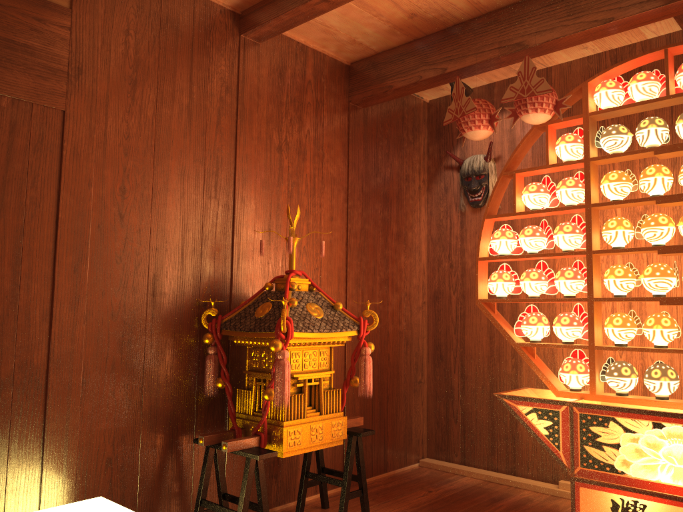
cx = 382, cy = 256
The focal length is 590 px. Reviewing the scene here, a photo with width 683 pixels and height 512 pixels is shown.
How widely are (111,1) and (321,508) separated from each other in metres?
2.58

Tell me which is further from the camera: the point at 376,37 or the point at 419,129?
the point at 419,129

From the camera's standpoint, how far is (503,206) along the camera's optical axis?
3.78m

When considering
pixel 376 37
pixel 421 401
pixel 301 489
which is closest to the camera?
pixel 301 489

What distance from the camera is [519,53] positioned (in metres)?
2.90

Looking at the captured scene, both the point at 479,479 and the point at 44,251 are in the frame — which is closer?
the point at 44,251

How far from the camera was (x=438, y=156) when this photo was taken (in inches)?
163

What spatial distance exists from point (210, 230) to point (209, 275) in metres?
0.21

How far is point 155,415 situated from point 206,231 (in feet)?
2.80

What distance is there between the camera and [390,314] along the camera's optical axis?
3.79m

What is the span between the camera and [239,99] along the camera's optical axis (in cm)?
297

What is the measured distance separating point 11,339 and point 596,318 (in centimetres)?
242

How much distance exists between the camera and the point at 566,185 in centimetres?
284

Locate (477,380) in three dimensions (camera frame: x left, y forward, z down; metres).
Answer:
(-0.61, 3.80, 0.80)

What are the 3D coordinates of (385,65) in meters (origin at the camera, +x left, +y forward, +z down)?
(-0.02, 3.43, -1.11)

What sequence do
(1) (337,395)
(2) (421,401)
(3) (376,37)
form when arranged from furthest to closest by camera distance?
(2) (421,401) → (3) (376,37) → (1) (337,395)

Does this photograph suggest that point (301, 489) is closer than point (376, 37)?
Yes

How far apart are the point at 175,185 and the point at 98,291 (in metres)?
0.59

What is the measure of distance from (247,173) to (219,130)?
0.81 feet

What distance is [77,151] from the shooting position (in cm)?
235

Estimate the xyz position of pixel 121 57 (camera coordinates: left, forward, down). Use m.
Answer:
(1.12, 2.52, -0.85)

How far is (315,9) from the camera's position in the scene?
2.74m

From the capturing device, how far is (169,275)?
264cm
